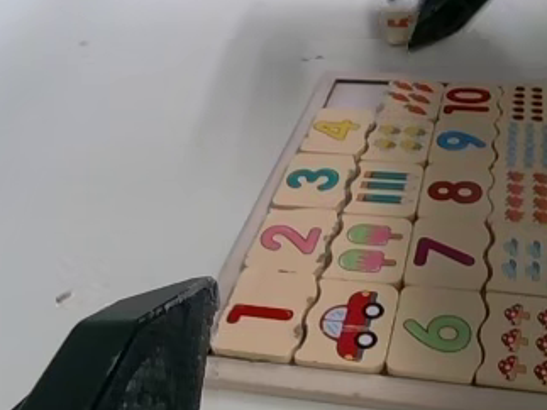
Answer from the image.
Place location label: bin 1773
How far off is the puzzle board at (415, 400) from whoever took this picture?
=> 7.3 inches
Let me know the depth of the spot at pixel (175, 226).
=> 10.7 inches
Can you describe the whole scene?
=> A shallow tray holds wooden puzzle tiles with colourful numbers and matching pictures, such as a red car and ice pops. One spot in the tray is empty, and a separate tile is beside a dark gripper finger at the top. The tray rests on a plain white surface, and another dark gripper finger is at the lower left.
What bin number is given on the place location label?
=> The label gives bin number 1773.
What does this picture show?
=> A wooden number puzzle sits in a tray on a white surface, with dark gripper fingers at the edges of the view.
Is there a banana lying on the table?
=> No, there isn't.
